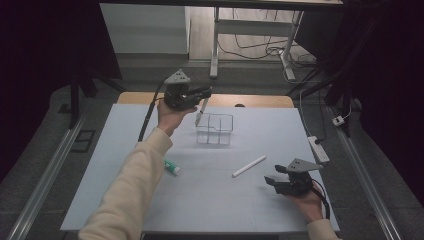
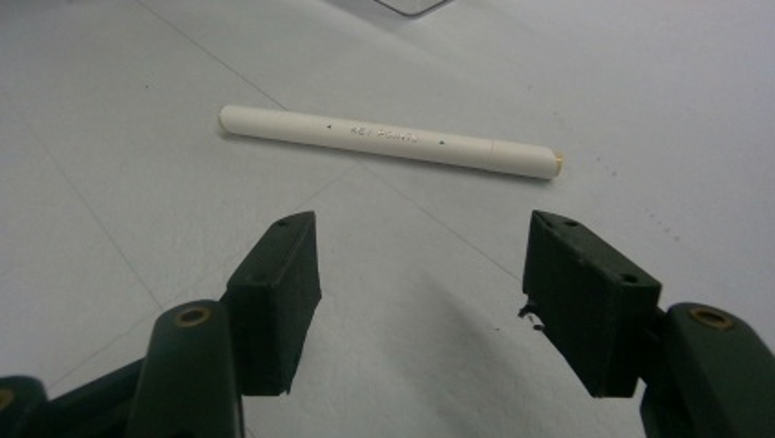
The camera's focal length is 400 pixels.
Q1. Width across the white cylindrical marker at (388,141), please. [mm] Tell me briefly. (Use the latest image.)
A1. The white cylindrical marker at (388,141): about 12 mm.

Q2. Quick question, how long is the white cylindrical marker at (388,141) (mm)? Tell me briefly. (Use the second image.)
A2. About 146 mm, I think.

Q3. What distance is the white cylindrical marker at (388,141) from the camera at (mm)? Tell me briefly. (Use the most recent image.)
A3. 165 mm from the camera.

